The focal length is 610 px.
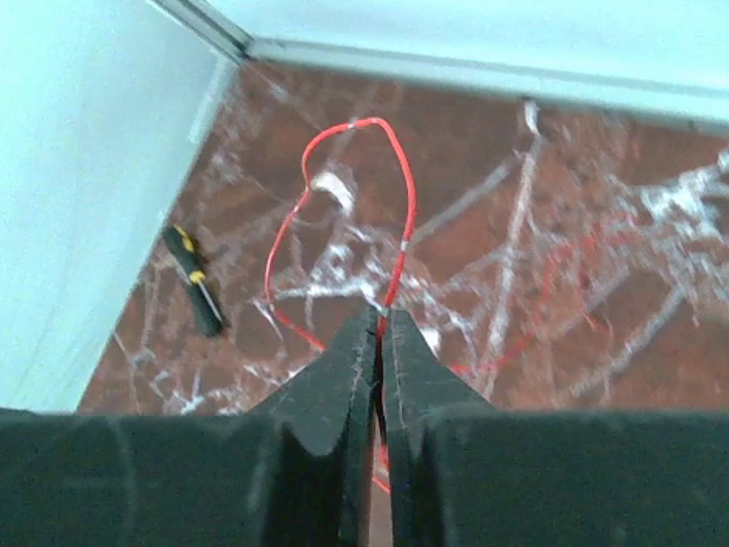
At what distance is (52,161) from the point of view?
68.5 centimetres

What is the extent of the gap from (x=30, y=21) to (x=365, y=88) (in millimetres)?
352

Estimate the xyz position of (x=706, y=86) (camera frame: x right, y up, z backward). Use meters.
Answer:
(0.243, 0.133, -0.417)

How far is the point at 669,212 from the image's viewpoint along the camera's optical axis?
41.8 centimetres

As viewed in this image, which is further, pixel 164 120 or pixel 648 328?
pixel 164 120

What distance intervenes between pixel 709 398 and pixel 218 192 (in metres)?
0.531

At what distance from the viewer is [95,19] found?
670 millimetres

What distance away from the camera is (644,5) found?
361 millimetres

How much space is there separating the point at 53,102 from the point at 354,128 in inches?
13.25

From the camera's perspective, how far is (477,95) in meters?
0.537

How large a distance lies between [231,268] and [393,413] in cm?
59.2

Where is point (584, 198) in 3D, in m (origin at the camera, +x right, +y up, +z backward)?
(0.167, 0.057, -0.455)

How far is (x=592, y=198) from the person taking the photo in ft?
1.483

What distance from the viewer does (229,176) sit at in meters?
0.699

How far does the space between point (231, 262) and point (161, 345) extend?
0.412 ft

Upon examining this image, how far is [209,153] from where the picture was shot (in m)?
0.735

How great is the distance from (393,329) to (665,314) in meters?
0.341

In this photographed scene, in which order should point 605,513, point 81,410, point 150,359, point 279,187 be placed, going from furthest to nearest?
point 81,410 → point 150,359 → point 279,187 → point 605,513

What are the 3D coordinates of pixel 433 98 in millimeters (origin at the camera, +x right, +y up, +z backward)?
(65, 163, -564)

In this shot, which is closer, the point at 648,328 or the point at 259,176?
the point at 648,328

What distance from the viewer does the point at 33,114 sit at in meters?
0.656

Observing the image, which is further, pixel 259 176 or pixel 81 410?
pixel 81 410

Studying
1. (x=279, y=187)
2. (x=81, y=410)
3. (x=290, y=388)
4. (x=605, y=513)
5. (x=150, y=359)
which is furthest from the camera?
(x=81, y=410)
